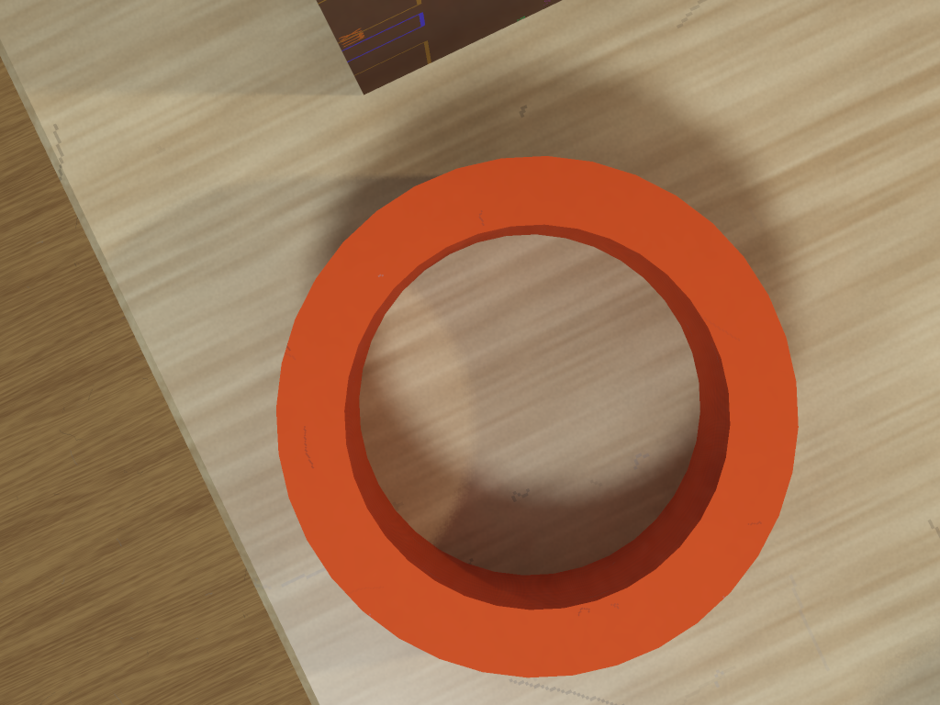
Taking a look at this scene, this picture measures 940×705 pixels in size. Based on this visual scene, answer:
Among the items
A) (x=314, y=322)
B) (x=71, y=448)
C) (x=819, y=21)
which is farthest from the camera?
(x=71, y=448)

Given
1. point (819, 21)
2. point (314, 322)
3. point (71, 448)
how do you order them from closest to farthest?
point (314, 322), point (819, 21), point (71, 448)

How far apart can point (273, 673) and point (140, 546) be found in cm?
11.7

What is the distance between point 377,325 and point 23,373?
2.717 feet

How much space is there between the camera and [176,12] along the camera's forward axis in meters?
0.412

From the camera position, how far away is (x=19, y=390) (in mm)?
1190

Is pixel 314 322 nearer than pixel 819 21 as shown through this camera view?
Yes

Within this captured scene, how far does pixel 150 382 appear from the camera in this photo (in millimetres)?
1189

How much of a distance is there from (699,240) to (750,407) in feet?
0.112

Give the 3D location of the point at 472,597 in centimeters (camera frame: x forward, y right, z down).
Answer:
(36.8, 0.0, 4.8)

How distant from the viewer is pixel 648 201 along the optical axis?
1.197ft

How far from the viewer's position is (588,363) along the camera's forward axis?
1.357 ft

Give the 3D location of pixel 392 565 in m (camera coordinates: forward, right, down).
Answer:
(0.367, -0.015, 0.042)

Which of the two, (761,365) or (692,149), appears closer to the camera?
(761,365)

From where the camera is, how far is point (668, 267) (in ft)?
1.198

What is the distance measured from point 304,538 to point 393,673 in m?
0.036

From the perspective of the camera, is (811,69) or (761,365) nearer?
(761,365)

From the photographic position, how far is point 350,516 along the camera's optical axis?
1.202 feet

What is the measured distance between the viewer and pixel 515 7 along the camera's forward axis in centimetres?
38.9

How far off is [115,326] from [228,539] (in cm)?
15.4

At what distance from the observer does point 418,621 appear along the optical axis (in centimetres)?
36.7

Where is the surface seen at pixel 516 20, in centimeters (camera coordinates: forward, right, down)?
(40.9, 1.0, -7.3)

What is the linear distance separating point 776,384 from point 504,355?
0.234 ft
